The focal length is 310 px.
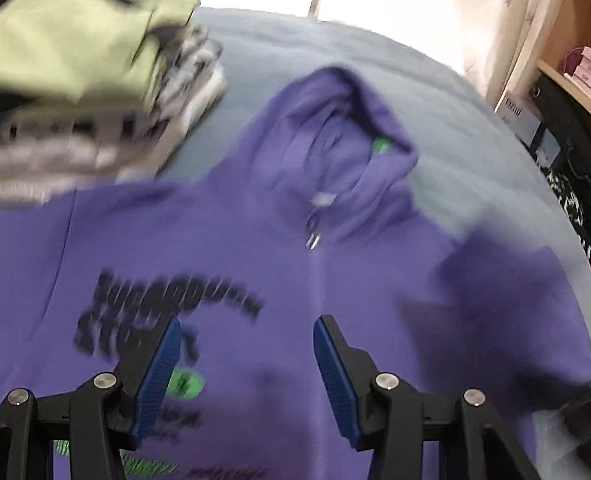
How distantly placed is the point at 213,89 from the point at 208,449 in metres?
0.41

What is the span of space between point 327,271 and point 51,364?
0.24m

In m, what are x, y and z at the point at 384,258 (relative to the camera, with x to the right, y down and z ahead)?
(0.092, 0.019, 0.313)

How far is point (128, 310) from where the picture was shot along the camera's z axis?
8.26 inches

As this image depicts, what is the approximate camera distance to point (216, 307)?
227 mm

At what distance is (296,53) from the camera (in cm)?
63.2

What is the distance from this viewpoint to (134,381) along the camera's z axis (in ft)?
0.23

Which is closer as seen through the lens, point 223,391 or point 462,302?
point 223,391

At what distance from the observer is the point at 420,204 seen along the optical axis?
421mm

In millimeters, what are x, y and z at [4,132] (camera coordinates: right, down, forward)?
(-292, -113, 199)

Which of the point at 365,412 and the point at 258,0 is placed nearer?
the point at 365,412

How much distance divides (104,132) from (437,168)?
0.49 meters

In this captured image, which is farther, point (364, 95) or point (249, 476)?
point (364, 95)

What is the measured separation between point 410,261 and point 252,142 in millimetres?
216

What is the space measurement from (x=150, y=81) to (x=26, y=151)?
6.16 inches

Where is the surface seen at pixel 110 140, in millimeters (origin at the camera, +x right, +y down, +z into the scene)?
(-169, -94, 242)

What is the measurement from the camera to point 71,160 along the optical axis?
235 millimetres

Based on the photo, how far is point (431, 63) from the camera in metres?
0.92

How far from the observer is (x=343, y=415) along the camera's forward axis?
0.245 feet

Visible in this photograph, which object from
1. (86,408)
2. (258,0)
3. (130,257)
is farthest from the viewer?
(258,0)

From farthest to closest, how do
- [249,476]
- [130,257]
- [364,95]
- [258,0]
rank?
[258,0], [364,95], [130,257], [249,476]

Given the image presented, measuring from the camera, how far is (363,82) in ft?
1.37

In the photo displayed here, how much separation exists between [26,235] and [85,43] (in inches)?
7.74
